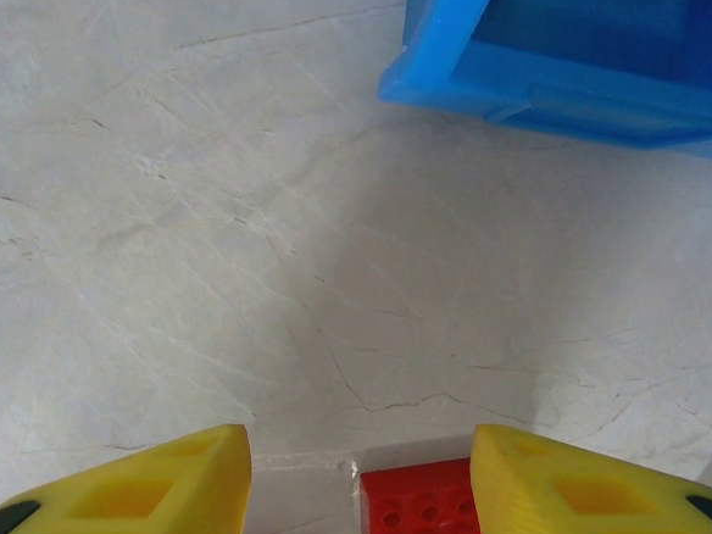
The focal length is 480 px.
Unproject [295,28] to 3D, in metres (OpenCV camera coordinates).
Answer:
(-0.023, -0.090, 0.180)

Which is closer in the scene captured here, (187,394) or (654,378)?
(187,394)

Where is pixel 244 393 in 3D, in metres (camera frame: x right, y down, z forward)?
(-0.045, 0.051, 0.194)

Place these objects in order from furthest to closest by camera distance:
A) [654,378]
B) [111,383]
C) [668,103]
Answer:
[654,378] → [111,383] → [668,103]

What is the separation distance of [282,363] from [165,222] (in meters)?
0.07

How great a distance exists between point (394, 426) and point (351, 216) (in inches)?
3.68

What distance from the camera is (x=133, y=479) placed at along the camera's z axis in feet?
0.23

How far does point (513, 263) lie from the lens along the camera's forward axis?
21.2 centimetres

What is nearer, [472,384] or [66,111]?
[66,111]

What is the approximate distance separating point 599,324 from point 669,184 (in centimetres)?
7.4

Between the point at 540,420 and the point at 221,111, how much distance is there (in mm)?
195

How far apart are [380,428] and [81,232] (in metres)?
0.14

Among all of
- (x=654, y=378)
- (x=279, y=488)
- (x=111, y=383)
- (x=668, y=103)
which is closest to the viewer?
(x=668, y=103)

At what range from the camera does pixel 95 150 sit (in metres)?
0.17

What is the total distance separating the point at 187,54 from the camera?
17.3cm

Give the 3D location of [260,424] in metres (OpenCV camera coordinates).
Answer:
(-0.039, 0.065, 0.197)

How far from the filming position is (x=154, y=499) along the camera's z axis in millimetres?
70

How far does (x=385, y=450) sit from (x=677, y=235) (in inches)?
6.77

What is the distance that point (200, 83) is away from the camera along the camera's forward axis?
175 mm

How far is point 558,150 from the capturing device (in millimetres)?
209

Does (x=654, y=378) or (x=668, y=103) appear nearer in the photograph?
(x=668, y=103)

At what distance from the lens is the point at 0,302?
17.0 cm

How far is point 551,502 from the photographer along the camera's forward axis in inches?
2.43
